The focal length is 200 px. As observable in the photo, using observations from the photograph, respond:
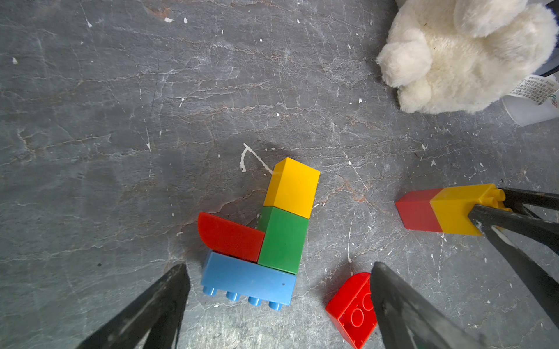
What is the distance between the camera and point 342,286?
18.8 cm

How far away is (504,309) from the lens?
259mm

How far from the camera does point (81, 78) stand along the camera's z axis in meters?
0.147

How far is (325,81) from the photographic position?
8.89 inches

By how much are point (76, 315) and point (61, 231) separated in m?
0.051

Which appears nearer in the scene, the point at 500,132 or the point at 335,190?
the point at 335,190

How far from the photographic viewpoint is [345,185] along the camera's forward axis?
209mm

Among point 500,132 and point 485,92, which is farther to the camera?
point 500,132

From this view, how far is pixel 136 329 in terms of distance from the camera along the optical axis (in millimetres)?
64

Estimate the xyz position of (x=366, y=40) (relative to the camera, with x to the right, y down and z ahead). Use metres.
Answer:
(0.117, -0.159, 0.263)

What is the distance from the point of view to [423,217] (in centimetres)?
20.3

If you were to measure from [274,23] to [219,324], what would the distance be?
273 millimetres

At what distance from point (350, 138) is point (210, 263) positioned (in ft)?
0.596

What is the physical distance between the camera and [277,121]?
0.196 meters

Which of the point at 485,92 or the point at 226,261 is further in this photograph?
the point at 485,92

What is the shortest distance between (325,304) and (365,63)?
265 mm

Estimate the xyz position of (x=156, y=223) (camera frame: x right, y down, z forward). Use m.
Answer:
(-0.092, 0.040, 0.147)
